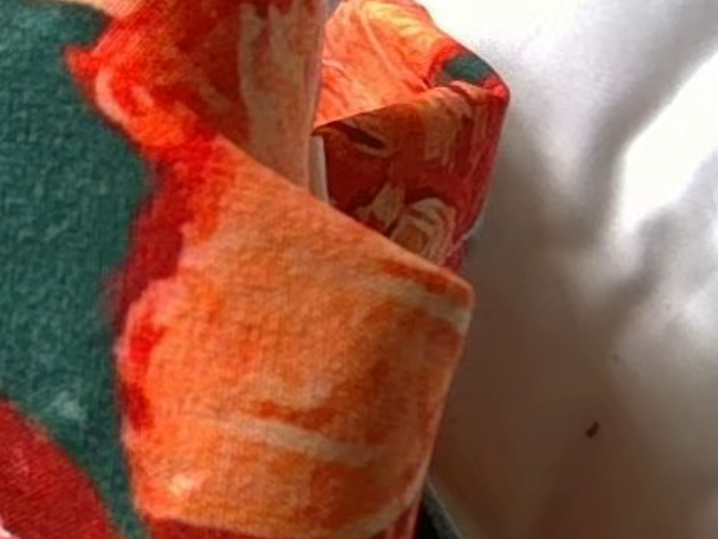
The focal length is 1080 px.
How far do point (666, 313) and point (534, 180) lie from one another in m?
0.040

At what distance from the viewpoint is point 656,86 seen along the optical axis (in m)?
0.253

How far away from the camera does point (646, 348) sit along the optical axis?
0.251 metres

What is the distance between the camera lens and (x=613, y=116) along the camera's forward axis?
0.835 ft

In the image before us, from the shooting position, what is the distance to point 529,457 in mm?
255

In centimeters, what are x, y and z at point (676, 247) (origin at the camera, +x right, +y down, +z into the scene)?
(6.5, -0.5, 25.0)

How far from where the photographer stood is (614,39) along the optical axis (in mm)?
255

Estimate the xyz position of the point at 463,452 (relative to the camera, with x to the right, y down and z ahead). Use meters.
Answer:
(0.022, 0.042, 0.258)

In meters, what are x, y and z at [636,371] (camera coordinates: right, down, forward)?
(0.057, 0.022, 0.251)

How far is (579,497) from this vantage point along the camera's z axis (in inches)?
9.95

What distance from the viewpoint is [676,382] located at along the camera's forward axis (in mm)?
249

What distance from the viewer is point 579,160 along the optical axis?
0.255 metres

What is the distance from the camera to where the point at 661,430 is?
0.250m
